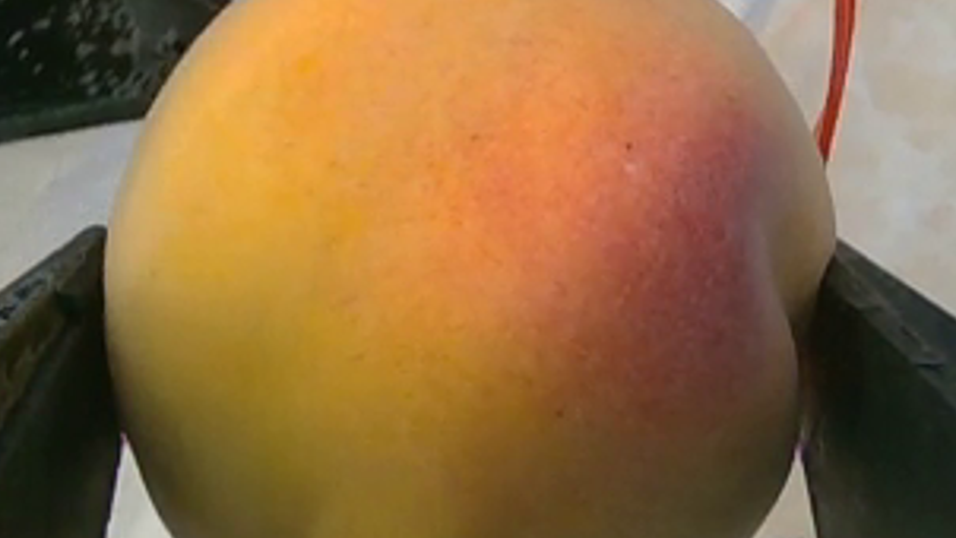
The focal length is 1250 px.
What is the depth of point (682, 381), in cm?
10.7
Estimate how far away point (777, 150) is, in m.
0.116
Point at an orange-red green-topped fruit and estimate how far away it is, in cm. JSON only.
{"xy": [473, 226], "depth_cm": 10.3}
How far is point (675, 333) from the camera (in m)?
0.106
